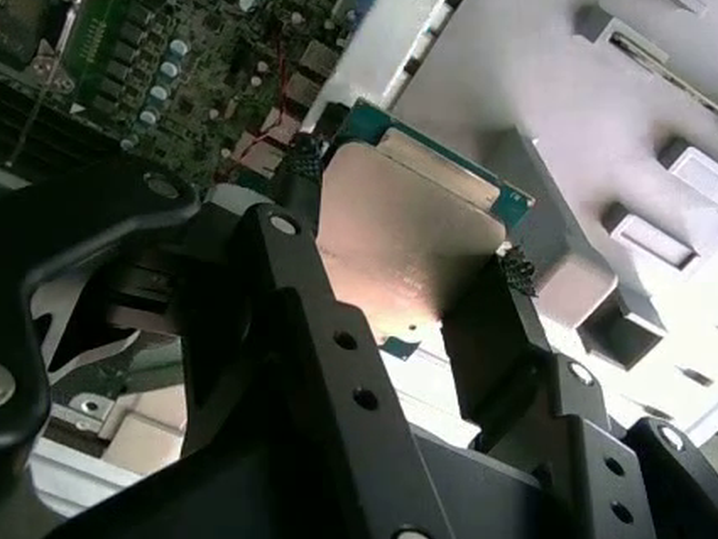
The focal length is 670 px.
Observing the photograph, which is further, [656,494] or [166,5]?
[166,5]

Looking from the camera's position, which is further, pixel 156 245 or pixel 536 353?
pixel 536 353

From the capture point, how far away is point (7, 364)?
2.58 inches

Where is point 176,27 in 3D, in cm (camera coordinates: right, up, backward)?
(-8.9, 11.8, -32.7)

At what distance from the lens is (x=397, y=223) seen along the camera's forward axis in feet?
0.473

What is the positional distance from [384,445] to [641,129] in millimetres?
346

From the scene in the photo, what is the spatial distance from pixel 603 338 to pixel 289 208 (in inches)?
13.98

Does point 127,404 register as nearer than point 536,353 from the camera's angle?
No

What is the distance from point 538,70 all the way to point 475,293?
0.241m

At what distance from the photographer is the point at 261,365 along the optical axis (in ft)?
0.292

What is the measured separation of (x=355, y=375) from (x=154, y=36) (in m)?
0.296

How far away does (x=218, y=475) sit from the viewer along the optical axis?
69 millimetres

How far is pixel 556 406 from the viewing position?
0.349 ft

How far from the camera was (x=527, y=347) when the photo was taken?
0.409ft

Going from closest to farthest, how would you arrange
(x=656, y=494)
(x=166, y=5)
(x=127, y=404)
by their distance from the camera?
(x=656, y=494), (x=127, y=404), (x=166, y=5)

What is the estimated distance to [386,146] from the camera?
0.136m

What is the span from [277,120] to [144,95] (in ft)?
0.251

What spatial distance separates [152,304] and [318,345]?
1.36 inches

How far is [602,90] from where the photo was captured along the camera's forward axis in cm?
35.8

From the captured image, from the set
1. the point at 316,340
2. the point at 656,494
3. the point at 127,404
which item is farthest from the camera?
the point at 127,404

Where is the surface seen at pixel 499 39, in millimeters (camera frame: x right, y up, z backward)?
(72, 118, -346)

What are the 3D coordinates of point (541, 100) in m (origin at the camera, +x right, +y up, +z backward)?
(0.098, 0.090, -0.361)

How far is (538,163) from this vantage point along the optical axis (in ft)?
1.110
